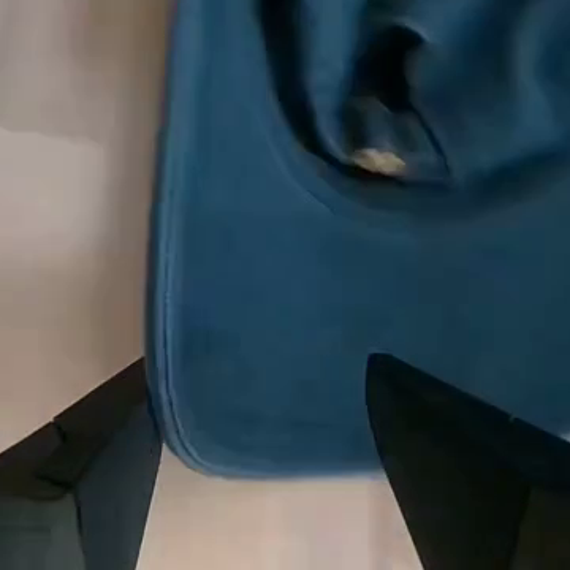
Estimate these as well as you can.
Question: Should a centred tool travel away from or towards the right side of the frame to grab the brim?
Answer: Towards.

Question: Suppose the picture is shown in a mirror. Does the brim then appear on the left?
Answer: Yes.

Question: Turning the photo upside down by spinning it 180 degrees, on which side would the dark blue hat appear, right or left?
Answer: Left.

